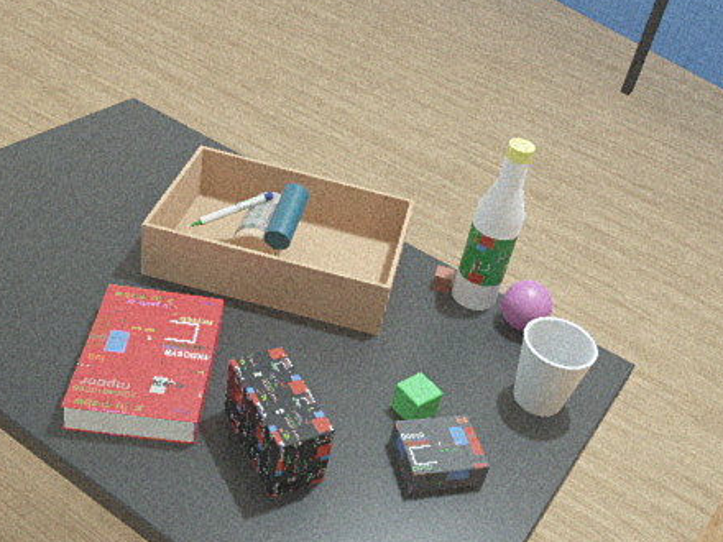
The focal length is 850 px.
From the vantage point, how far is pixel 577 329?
0.971 meters

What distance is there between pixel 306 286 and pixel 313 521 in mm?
298

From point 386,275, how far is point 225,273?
0.726ft

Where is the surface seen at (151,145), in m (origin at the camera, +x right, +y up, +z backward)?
(-0.313, 0.188, -1.287)

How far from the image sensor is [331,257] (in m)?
1.141

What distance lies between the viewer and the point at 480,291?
3.575 feet

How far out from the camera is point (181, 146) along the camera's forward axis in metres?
1.298

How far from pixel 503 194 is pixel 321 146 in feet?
6.395

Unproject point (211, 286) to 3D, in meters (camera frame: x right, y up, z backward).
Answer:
(-0.183, -0.019, -1.044)

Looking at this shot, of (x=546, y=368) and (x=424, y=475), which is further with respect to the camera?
(x=546, y=368)

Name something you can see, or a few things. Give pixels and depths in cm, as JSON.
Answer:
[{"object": "ball", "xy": [526, 303], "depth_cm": 105.0}, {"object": "box", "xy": [439, 454], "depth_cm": 86.7}, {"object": "block", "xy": [416, 398], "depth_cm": 91.4}]

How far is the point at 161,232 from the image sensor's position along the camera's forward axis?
1010 mm

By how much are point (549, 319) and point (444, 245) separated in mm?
1607

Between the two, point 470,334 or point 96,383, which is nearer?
point 96,383

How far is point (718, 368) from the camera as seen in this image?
7.658ft

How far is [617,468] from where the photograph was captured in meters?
1.979

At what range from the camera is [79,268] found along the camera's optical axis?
104.3 cm

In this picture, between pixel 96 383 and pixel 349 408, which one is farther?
pixel 349 408
